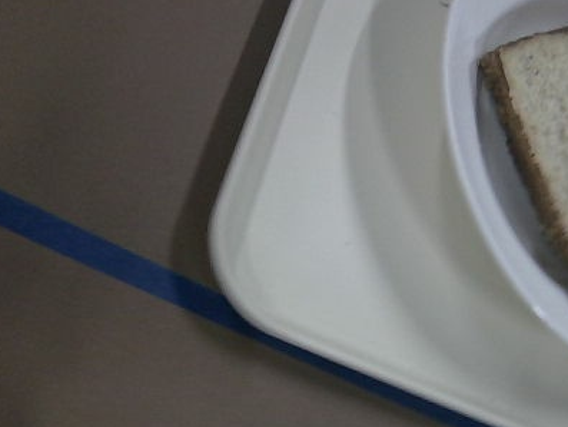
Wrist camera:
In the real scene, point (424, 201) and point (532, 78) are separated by 0.08 m, point to point.
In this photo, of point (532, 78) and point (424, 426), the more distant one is point (532, 78).
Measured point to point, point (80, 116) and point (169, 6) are 0.06 m apart.
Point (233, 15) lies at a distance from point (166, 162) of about 0.07 m.
